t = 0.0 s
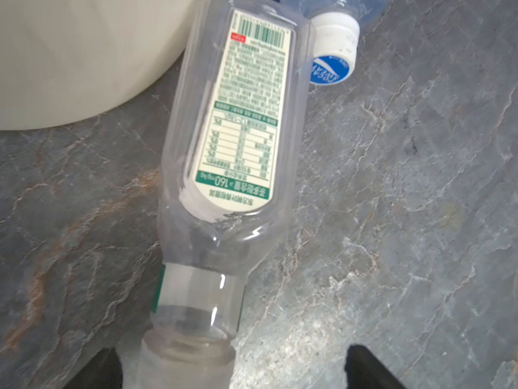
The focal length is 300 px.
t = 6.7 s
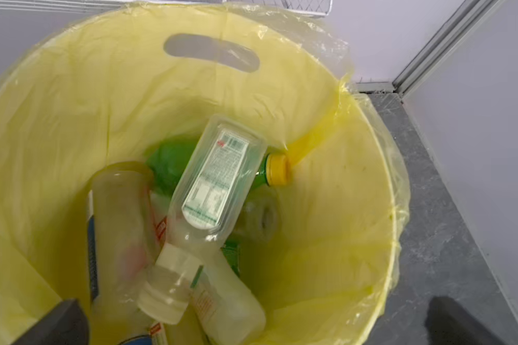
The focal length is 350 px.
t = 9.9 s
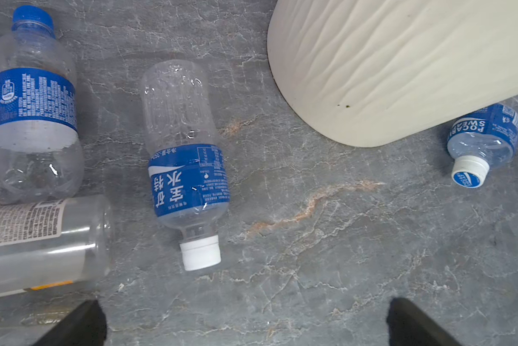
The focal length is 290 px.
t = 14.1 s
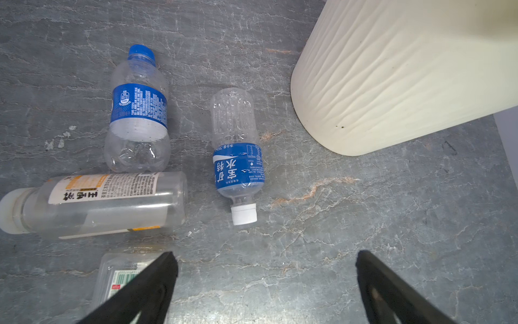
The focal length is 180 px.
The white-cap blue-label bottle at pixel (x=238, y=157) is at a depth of 21.3 cm.
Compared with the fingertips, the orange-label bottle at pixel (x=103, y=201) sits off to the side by 14.8 cm to the left.
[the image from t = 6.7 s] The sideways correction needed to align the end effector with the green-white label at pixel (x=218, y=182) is 2.3 cm to the left.
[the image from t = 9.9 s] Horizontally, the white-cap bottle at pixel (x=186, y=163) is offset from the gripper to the left.
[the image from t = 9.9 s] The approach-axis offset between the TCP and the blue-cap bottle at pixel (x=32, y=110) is 14.0 cm.
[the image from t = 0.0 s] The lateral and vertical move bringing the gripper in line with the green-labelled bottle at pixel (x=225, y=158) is 0.0 cm to the right and 5.0 cm up.
